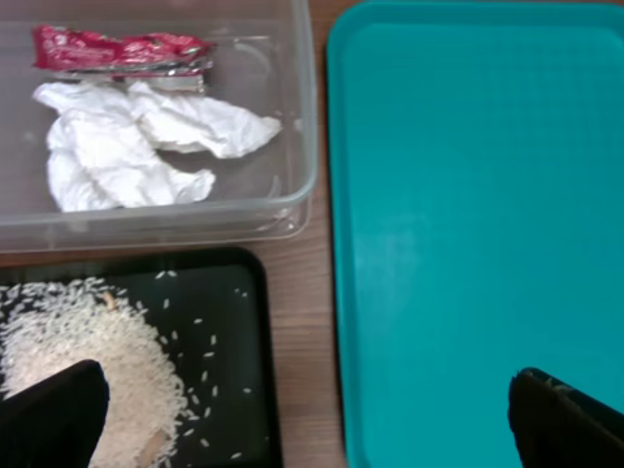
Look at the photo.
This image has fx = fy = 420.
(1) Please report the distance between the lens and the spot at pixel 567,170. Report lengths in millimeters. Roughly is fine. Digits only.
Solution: 368
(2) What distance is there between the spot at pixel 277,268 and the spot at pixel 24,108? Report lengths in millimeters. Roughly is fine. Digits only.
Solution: 244
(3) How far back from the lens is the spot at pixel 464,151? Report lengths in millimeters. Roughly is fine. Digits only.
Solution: 364
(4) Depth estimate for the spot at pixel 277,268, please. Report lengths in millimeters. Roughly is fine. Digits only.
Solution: 337
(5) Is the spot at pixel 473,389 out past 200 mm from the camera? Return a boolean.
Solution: true
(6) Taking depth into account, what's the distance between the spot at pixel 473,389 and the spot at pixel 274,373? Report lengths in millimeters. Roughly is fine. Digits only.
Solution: 156
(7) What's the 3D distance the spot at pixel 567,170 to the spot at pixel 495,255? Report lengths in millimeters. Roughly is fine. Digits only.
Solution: 103
